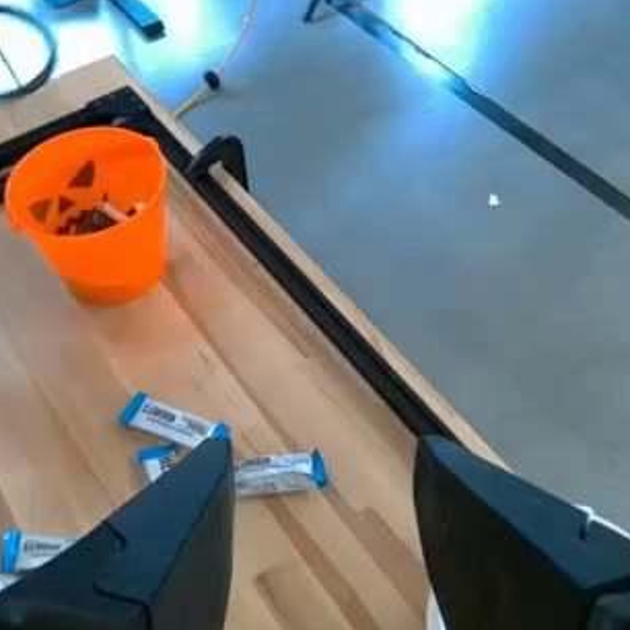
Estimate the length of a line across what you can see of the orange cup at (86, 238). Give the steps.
Actual span ≈ 16.9 cm
Edge pixels: (86, 128), (86, 301)
Span in the image = 301 − 128 = 173 px
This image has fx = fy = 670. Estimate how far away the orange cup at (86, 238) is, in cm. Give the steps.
Depth = focal length × actual span ÷ span in the image = 670 × 16.9 ÷ 173 = 65.5 cm
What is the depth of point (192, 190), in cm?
75.6
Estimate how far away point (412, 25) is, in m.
2.446
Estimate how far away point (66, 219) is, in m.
0.688
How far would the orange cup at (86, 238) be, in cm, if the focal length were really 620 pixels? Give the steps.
Depth = focal length × actual span ÷ span in the image = 620 × 16.9 ÷ 173 = 60.6 cm
